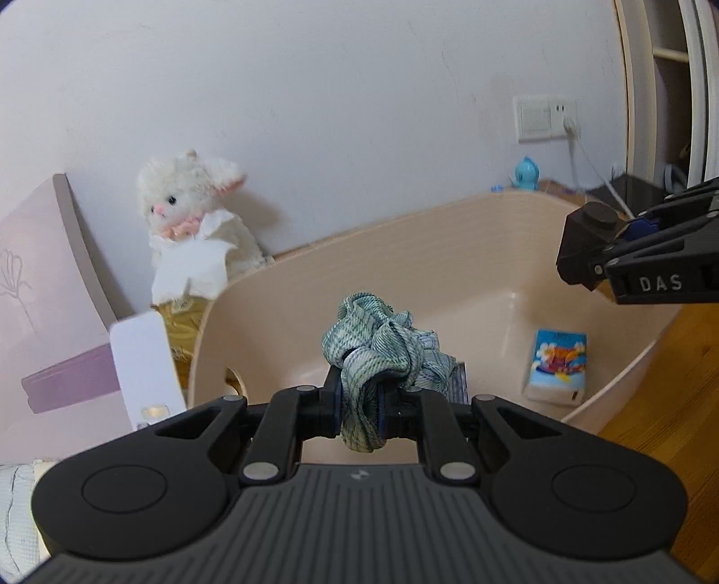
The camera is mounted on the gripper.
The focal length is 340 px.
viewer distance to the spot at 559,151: 56.0 centimetres
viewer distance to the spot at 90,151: 36.1 centimetres
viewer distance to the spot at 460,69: 44.2 centimetres
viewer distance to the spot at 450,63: 43.4 centimetres
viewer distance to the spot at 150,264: 48.8 centimetres
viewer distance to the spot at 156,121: 37.8 centimetres
